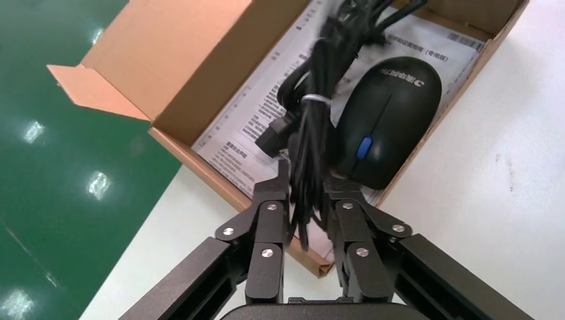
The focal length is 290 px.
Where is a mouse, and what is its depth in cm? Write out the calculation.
Location: (390, 126)
Endpoints: (349, 99), (420, 138)
Size in the image = sqrt((420 - 349)^2 + (138 - 99)^2) = 81 px
True size ≈ 5.8 cm
Depth = focal length * true size / size in the image = 290 * 5.8 / 81 = 20.8 cm
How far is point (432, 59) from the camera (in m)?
0.239
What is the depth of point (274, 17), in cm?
26.8
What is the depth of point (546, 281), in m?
0.175
